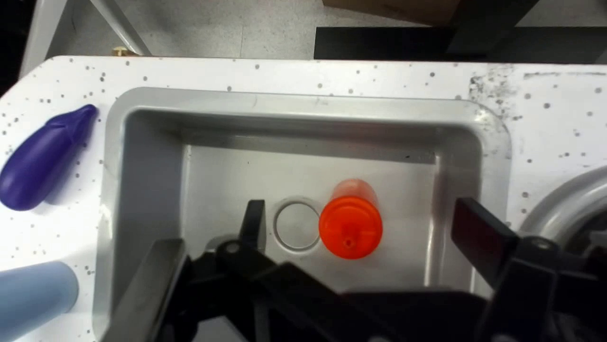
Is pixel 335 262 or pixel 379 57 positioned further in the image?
pixel 379 57

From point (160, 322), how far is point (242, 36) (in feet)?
2.707

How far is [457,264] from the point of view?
20.9 centimetres

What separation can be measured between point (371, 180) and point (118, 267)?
0.195m

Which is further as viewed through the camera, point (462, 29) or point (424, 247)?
point (462, 29)

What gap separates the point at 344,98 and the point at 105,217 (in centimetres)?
18.2

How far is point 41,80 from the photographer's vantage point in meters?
0.262

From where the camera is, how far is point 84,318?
26.7cm

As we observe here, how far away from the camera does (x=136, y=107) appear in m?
0.239

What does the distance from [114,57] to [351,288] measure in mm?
240

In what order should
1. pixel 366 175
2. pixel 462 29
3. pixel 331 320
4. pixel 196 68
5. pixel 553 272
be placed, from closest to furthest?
pixel 331 320 → pixel 553 272 → pixel 196 68 → pixel 366 175 → pixel 462 29

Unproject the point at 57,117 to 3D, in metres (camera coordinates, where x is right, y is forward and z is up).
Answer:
(-0.171, 0.242, 0.038)

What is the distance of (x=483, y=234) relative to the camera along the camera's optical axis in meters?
0.136

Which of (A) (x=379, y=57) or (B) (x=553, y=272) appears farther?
(A) (x=379, y=57)

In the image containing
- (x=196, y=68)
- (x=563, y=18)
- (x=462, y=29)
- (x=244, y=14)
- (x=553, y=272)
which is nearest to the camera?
(x=553, y=272)

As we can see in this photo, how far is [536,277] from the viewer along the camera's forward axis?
3.64 inches

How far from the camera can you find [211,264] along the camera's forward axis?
0.111 meters

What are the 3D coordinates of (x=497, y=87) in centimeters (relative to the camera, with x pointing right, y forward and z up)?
(10.5, 18.8, 4.6)

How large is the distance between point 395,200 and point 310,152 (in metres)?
0.074

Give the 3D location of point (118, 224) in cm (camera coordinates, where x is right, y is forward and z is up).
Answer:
(-13.0, 24.4, -3.7)

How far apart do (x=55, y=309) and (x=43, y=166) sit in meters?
0.105

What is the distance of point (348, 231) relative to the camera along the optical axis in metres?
0.179

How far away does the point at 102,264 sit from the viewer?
24.5cm
